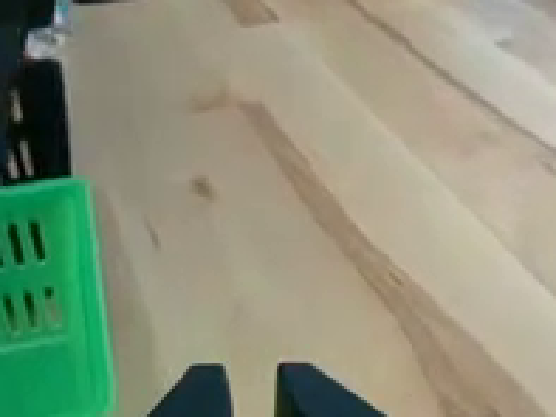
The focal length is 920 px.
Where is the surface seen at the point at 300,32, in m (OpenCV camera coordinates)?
(0.011, -0.100, 0.536)

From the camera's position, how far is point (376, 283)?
33.3 centimetres

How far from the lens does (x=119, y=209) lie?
1.259 feet

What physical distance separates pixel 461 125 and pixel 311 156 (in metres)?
0.070

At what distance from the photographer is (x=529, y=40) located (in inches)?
19.76

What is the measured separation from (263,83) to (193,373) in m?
0.387

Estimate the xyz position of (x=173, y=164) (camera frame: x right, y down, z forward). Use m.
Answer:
(-0.048, -0.019, 0.414)

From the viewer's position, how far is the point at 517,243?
1.145 ft

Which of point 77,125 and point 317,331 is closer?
point 317,331

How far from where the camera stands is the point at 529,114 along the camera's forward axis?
43.5cm

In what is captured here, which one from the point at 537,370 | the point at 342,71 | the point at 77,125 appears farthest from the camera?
the point at 342,71

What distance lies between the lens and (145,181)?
0.403m

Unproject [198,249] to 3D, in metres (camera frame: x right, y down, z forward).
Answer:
(-0.032, 0.016, 0.356)

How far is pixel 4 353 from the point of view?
1.007 feet

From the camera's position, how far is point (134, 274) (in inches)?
13.54

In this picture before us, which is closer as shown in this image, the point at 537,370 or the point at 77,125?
the point at 537,370

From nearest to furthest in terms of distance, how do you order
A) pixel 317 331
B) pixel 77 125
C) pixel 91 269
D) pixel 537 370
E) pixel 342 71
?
pixel 91 269 → pixel 537 370 → pixel 317 331 → pixel 77 125 → pixel 342 71

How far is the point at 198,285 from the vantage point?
33.7cm

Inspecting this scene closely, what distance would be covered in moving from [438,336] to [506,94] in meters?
0.183

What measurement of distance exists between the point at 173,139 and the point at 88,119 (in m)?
0.052

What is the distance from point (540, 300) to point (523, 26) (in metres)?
0.242

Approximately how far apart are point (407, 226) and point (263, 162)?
80mm

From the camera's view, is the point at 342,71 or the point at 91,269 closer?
the point at 91,269
